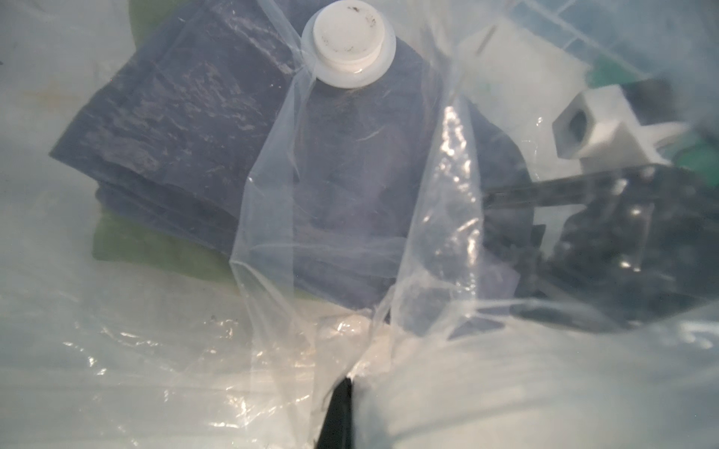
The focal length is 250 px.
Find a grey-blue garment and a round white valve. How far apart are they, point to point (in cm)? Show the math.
Grey-blue garment: pixel (166, 136), depth ≈ 13.5 cm
Round white valve: pixel (348, 34), depth ≈ 16.1 cm
Difference across the image ≈ 12.0 cm
Depth difference = 16.1 - 13.5 = 2.6 cm
Distance = sqrt(difference across the image^2 + depth difference^2) = sqrt(12.0^2 + 2.6^2) = 12.3 cm
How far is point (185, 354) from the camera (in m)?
0.136
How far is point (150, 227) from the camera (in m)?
0.135
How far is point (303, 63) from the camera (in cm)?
15.9
